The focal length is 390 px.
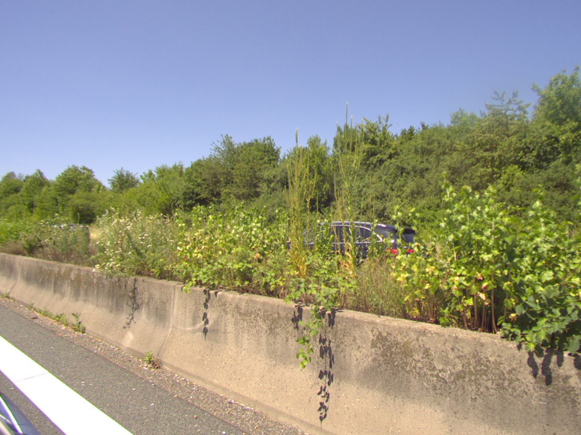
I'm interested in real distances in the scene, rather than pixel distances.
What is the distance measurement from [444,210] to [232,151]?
27.9m

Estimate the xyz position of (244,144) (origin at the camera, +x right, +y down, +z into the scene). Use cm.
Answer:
(-533, -840, 4563)

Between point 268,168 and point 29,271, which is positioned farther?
point 268,168

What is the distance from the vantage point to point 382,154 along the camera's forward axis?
32171 mm

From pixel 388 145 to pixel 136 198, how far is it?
41370 millimetres

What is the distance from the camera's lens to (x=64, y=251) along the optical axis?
7443 mm

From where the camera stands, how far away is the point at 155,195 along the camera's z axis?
55.2 meters

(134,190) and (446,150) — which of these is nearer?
(446,150)

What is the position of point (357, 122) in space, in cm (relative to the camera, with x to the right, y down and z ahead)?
(60, -82, 338)

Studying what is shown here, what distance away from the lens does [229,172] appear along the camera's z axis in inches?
1659

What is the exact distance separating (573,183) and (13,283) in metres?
25.1

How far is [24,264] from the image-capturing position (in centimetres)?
798

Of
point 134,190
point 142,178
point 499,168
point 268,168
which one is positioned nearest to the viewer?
point 499,168

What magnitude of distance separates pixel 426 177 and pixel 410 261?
26.4 m

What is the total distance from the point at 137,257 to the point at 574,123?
85.4ft

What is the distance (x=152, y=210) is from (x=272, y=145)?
19406 millimetres

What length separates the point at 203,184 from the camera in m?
45.2

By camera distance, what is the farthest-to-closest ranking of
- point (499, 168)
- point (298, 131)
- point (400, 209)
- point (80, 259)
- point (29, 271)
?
point (499, 168)
point (29, 271)
point (80, 259)
point (298, 131)
point (400, 209)

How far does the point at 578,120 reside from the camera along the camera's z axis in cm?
2349

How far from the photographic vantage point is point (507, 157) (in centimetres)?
2457

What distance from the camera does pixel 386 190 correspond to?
2893 cm

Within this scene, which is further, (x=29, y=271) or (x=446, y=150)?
(x=446, y=150)

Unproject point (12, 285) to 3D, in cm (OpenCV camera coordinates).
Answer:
(-562, 134, 814)
